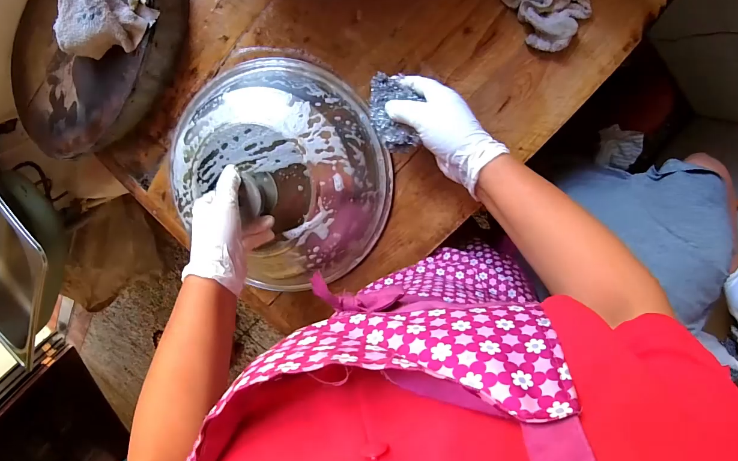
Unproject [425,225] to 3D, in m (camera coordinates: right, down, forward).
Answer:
(0.075, -0.007, 0.487)

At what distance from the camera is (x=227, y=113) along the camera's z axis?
412mm

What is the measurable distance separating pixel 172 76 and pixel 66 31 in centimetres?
18.6

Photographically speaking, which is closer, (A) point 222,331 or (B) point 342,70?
(A) point 222,331

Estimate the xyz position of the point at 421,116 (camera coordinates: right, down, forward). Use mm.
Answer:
(52, -110, 344)

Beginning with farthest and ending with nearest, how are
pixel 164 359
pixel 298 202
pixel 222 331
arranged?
pixel 298 202
pixel 222 331
pixel 164 359

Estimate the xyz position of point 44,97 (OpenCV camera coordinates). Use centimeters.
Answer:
(-55.1, -25.4, 42.7)

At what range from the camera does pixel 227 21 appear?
0.431 m

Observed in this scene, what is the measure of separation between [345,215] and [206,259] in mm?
179

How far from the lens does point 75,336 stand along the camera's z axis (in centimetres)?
168.3

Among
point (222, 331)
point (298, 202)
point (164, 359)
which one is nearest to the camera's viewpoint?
point (164, 359)

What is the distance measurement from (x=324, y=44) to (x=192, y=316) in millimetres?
362

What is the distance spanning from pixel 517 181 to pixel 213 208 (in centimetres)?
28.8

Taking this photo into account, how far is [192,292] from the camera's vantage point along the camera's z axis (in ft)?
0.985

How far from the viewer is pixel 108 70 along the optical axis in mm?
396

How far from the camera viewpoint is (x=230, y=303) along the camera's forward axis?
0.322 metres

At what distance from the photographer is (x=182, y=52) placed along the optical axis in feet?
1.486

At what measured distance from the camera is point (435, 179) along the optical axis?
468 millimetres

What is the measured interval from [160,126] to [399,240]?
1.326 feet

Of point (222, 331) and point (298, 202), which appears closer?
point (222, 331)

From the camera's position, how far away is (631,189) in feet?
1.304

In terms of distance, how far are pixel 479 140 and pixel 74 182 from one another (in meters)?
1.051
